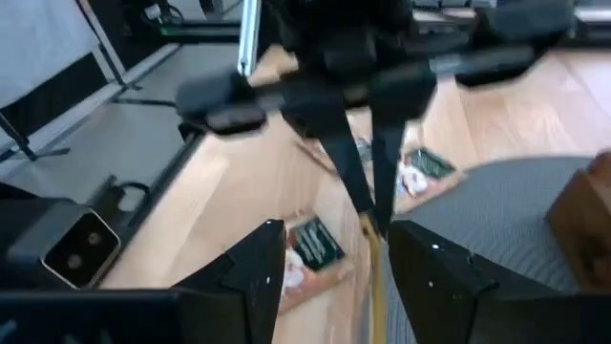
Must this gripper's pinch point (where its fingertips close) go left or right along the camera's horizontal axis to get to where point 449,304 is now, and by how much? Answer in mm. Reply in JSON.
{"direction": "right", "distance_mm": 21}

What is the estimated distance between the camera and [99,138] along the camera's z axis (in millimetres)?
1757

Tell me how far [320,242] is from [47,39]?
2.224 meters

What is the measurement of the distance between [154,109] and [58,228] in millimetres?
1999

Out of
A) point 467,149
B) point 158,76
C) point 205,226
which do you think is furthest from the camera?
point 158,76

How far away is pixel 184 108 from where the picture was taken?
0.162 meters

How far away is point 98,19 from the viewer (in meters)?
2.012

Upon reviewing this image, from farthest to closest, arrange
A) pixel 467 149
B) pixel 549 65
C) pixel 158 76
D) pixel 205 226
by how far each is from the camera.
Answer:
pixel 158 76
pixel 549 65
pixel 467 149
pixel 205 226

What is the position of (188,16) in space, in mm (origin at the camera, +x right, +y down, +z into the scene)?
(-213, -284, 554)

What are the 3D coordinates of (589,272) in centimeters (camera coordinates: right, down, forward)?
(17.2, 5.9, 18.7)

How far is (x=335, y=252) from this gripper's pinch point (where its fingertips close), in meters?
0.119

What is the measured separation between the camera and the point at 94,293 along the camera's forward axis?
36 mm

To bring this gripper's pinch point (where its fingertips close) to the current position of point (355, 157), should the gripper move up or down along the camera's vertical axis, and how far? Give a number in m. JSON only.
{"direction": "up", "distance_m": 0.027}

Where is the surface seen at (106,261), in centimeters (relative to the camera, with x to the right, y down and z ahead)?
(-14.2, 6.1, 21.8)

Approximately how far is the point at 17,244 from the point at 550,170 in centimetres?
39.5

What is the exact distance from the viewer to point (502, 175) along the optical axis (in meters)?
0.267

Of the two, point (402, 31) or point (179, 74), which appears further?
point (179, 74)

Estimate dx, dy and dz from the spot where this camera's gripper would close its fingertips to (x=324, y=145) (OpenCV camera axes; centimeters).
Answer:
(-0.3, -3.2, 3.6)

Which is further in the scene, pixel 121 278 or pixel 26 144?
pixel 26 144

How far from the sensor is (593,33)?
41.7cm

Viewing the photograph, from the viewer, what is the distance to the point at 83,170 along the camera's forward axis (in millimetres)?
1556

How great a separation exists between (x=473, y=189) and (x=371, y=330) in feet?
0.488

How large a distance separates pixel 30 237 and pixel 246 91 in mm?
159

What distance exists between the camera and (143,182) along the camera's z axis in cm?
29.1

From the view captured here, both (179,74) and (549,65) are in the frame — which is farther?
(179,74)

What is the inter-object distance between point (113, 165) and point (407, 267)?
5.882ft

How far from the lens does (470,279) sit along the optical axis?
64 mm
